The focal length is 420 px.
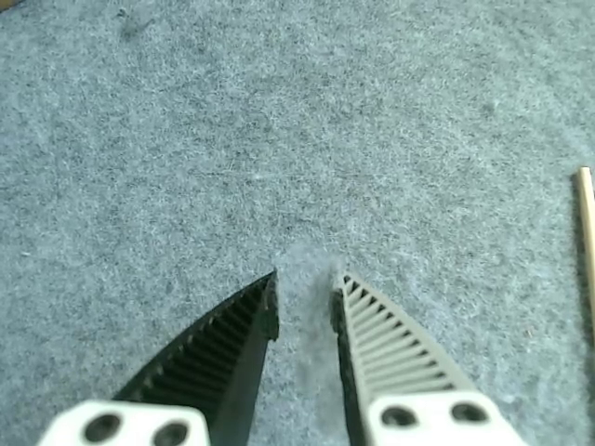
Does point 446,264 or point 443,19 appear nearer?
point 446,264

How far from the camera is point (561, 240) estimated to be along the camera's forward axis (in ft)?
0.59

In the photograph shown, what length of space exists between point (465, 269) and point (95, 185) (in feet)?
0.55

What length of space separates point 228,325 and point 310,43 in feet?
0.49

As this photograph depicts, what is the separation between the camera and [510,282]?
0.18m

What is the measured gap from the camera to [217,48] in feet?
0.67

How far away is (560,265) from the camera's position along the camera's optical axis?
0.588 ft

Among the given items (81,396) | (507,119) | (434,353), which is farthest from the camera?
(507,119)

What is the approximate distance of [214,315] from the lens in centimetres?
11.5

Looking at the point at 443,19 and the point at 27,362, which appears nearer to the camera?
the point at 27,362

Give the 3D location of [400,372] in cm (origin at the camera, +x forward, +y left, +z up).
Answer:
(8.8, -2.2, -3.1)

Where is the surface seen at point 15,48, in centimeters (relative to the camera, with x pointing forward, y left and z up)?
(20.5, 13.8, 8.6)

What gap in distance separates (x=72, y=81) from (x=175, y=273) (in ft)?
0.35

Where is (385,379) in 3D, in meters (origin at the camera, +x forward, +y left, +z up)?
(0.086, -0.018, -0.032)

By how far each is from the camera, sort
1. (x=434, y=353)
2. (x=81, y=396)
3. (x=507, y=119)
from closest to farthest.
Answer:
(x=434, y=353)
(x=81, y=396)
(x=507, y=119)

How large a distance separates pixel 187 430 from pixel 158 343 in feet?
0.37

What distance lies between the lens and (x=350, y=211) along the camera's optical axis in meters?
0.19

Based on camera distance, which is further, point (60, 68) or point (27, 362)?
point (60, 68)

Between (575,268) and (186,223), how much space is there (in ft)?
0.56

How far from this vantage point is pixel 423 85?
0.649 ft

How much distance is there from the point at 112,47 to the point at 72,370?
149mm

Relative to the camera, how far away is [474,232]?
183 millimetres

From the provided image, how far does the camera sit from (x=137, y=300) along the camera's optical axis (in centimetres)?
18.1
